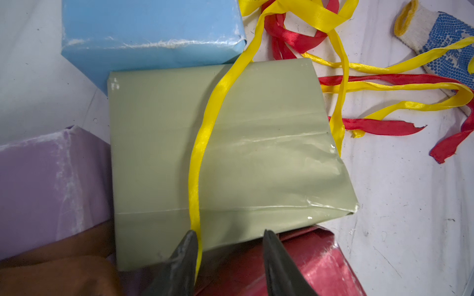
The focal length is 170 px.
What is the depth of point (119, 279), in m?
0.093
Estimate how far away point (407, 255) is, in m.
0.194
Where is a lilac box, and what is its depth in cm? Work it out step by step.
Location: (55, 168)
Edges: (37, 137), (64, 238)
Apparent span = √((64 − 37)² + (238 − 137)²) = 105 px
Physical span ≈ 5.8 cm
Distance = focal length × physical span / apparent span = 170 × 5.8 / 105 = 9.4 cm
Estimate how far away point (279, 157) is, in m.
0.127
